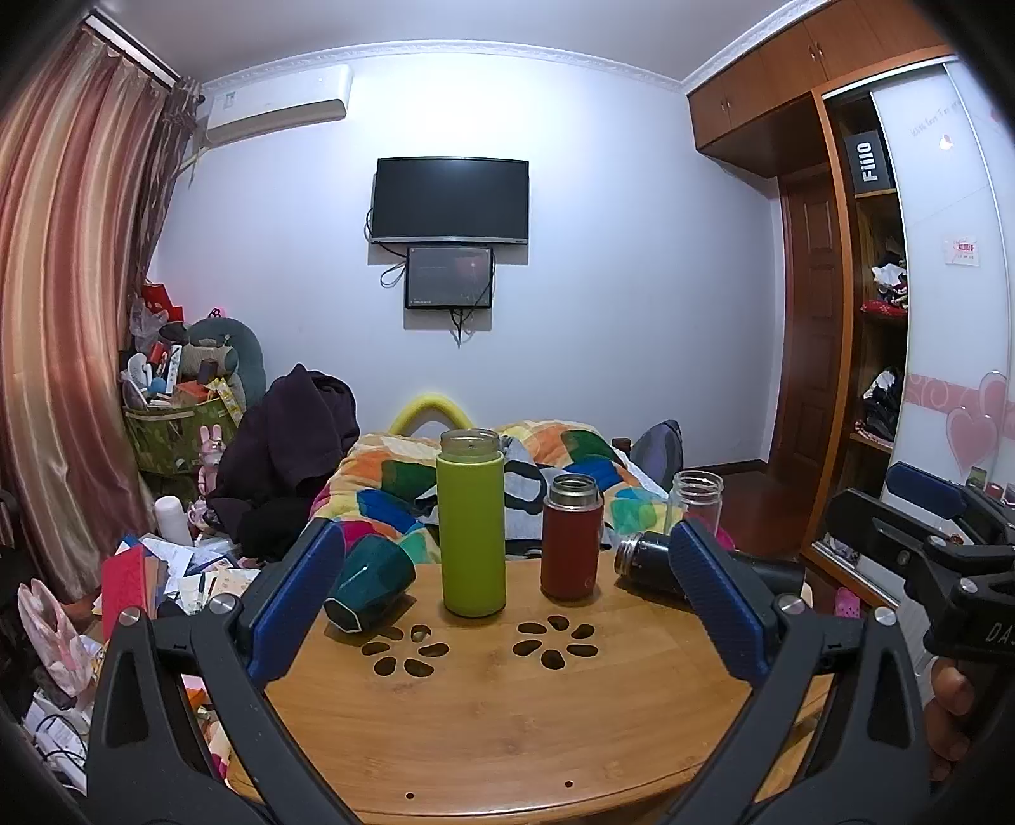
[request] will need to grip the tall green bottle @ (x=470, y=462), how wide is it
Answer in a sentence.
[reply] A gripper closing on the tall green bottle @ (x=470, y=462) needs an opening of about 2.3 inches.
